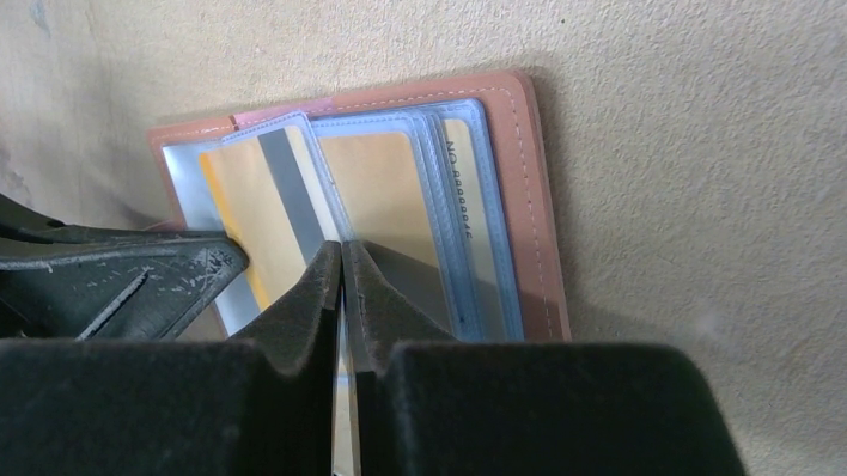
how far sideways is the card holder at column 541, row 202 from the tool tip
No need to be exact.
4 cm to the right.
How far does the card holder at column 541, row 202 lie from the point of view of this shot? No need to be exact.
11 cm.
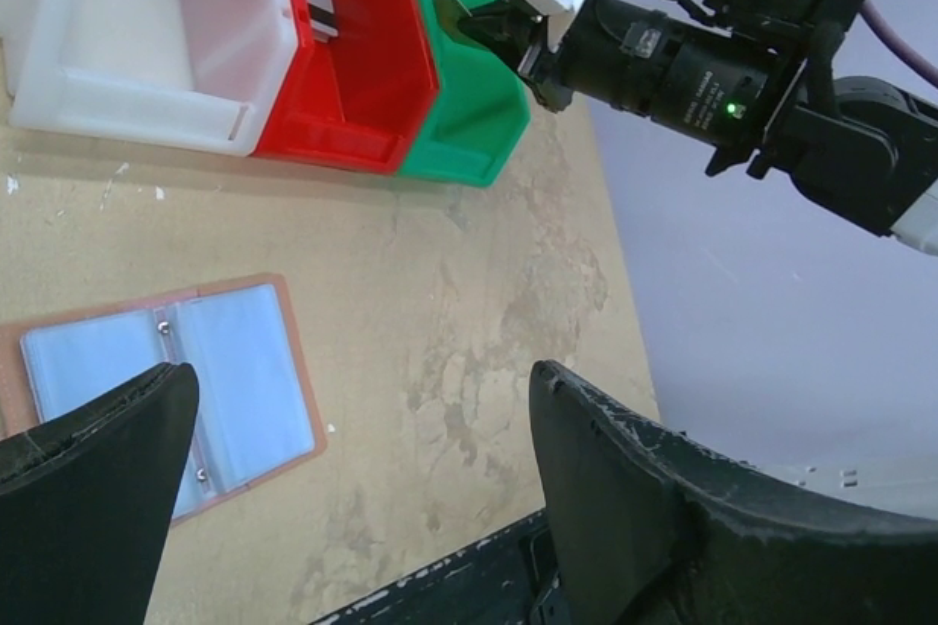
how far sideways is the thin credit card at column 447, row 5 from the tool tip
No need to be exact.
5 cm to the right.
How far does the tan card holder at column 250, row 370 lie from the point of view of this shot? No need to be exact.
34 cm.
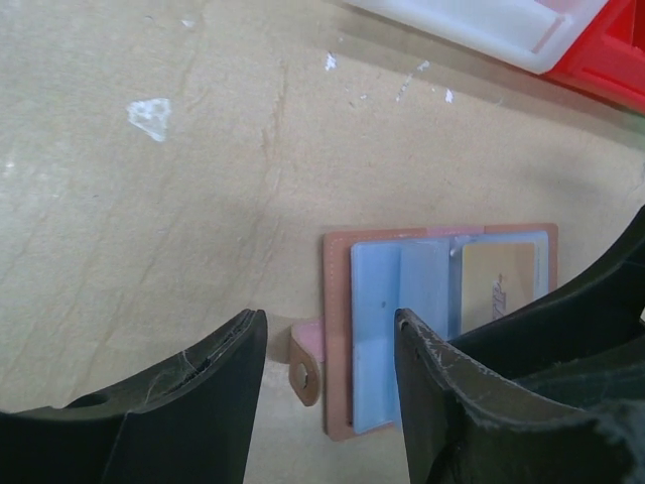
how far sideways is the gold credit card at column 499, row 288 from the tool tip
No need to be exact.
9 cm to the right.
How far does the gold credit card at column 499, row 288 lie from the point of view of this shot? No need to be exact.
25 cm.
